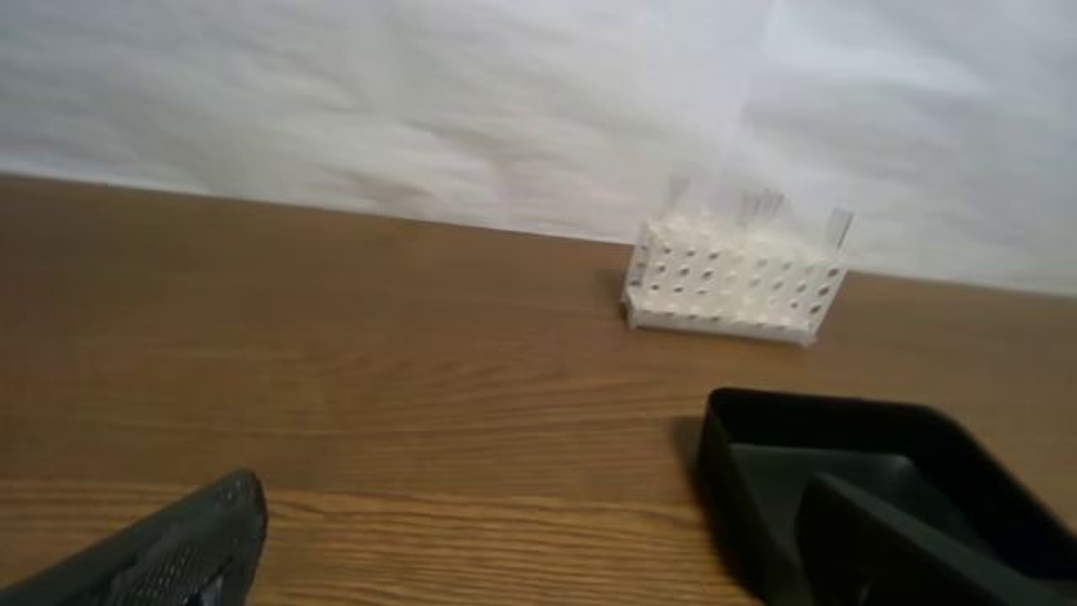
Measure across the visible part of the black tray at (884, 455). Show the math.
True size ≈ 18.7 cm
Edge pixels: (710, 497), (1032, 497)
Size in pixels = 1032 − 710 = 322 px
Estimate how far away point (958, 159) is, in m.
0.627
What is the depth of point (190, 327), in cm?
39.8
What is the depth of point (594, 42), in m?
0.541
